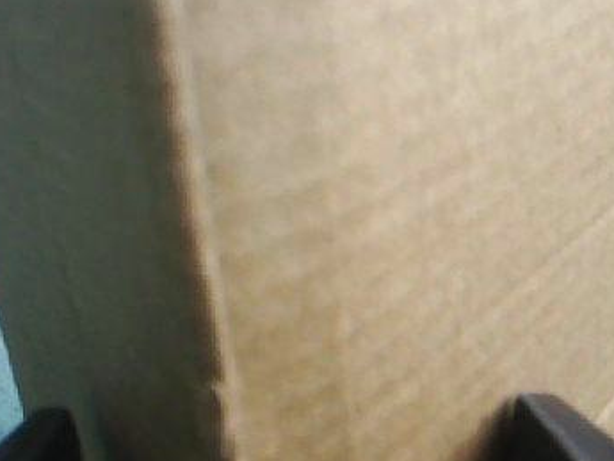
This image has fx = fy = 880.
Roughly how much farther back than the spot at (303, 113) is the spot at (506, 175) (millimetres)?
~30 mm

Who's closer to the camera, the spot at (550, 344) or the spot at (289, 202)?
The spot at (289, 202)

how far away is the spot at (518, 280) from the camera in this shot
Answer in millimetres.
~118 mm

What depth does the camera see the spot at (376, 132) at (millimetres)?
~88 mm

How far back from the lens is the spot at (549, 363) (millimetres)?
~131 mm

